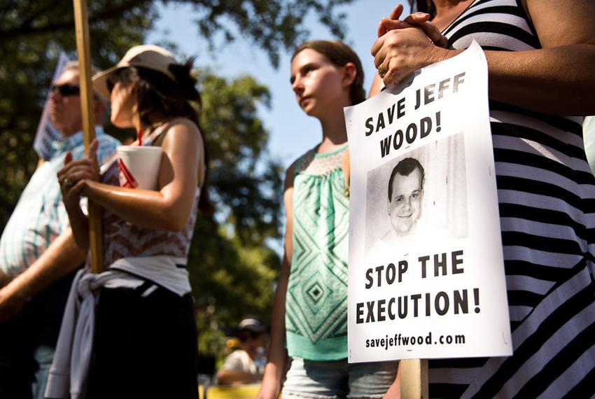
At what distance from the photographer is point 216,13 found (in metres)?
10.2

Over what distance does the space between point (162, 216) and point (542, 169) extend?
1.53 metres

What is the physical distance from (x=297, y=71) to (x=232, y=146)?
17.3 meters

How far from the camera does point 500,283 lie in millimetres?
1162

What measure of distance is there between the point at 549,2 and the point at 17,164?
10768 mm

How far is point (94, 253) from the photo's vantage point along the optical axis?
8.92ft

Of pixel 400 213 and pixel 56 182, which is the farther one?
pixel 56 182

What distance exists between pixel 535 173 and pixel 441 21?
1.94 feet

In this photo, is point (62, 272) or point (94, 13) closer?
point (62, 272)

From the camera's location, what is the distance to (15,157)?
36.7ft

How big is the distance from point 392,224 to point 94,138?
184 centimetres

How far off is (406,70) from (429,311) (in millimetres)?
503

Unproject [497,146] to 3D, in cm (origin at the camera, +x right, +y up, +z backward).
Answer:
(40, 11, -142)

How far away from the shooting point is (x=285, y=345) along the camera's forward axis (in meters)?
2.69

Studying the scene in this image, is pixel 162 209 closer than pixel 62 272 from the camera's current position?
Yes

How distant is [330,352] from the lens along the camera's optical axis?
240 centimetres

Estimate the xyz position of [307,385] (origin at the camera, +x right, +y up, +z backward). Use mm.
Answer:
(35, -642, -2455)

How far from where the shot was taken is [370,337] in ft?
4.61

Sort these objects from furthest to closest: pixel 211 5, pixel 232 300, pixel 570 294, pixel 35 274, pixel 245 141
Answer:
pixel 232 300 > pixel 245 141 > pixel 211 5 > pixel 35 274 > pixel 570 294

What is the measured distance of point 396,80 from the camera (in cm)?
149

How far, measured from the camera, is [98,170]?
286 cm

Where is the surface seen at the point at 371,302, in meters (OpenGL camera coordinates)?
(0.15, -0.20, -1.42)

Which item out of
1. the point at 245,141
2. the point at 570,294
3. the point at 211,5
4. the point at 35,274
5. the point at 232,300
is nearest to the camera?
the point at 570,294
